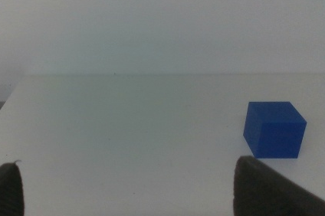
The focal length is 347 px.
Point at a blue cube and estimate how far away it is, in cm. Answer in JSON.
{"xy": [274, 129], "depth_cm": 39.3}
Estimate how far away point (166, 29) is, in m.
0.603
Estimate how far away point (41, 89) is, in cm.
59.7
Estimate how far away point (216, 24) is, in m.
0.597
